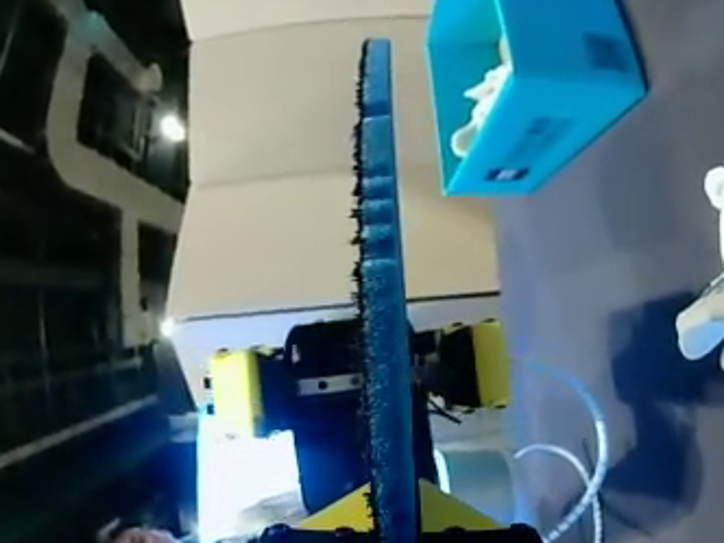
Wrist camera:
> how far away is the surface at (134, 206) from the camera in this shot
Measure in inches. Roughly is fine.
211 inches
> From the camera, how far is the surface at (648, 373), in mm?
389 millimetres
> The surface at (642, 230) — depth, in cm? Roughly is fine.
40 centimetres
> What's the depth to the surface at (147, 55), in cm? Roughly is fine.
510 centimetres
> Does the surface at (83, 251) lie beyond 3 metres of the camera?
yep
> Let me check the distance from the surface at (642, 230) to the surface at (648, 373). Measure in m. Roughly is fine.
0.15 metres
